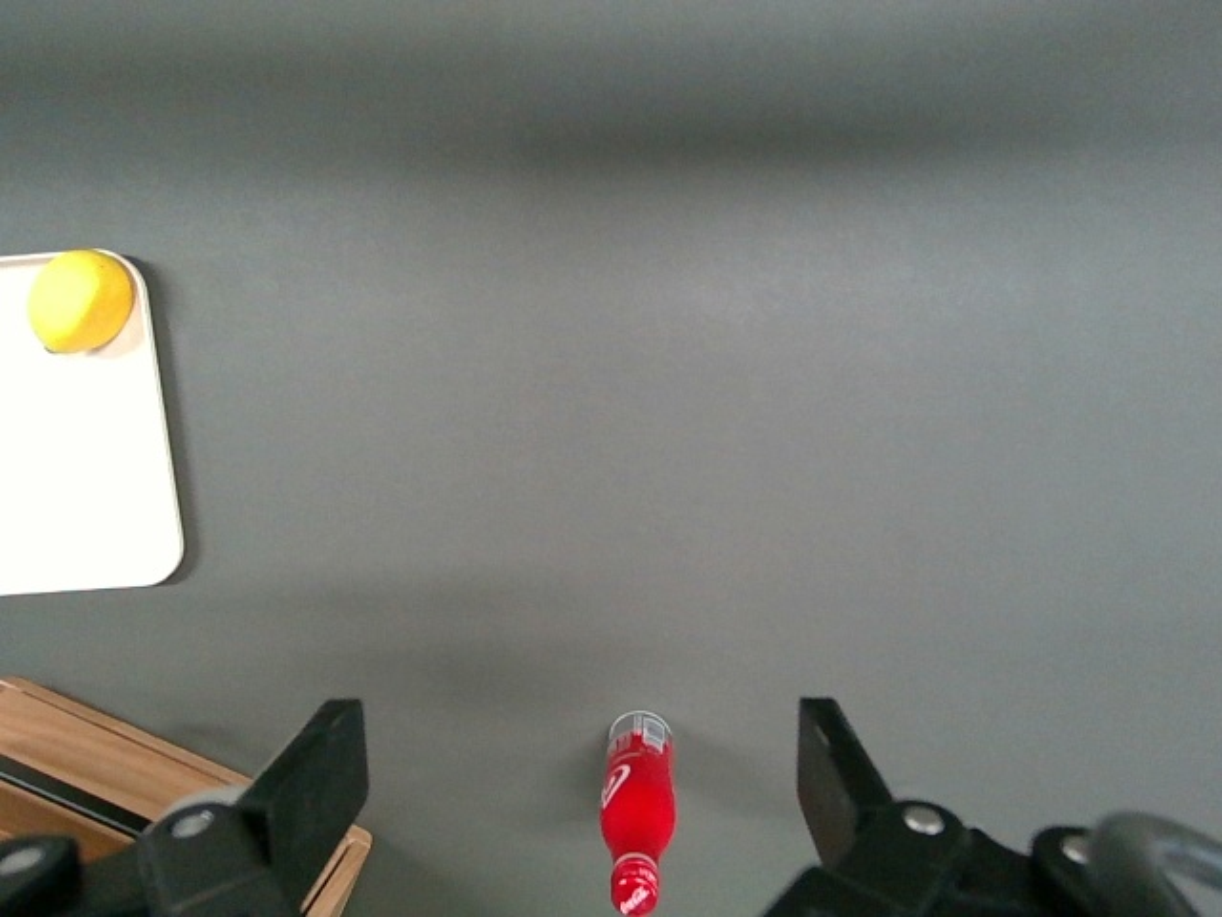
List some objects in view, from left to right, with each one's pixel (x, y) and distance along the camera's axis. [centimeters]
yellow lemon: [79, 300], 52.5 cm
white tray: [88, 495], 58.7 cm
wooden box: [119, 763], 56.1 cm
red bottle: [638, 803], 48.6 cm

